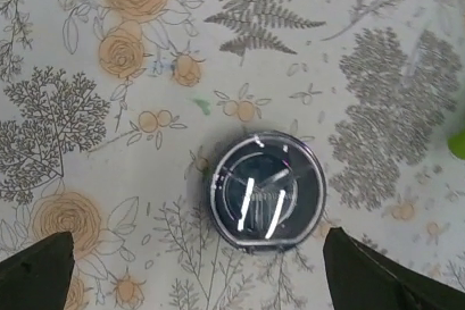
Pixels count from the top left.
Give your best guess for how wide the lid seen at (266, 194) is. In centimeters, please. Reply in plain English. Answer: From the image, the width of the lid seen at (266, 194) is estimated at 7.0 cm.
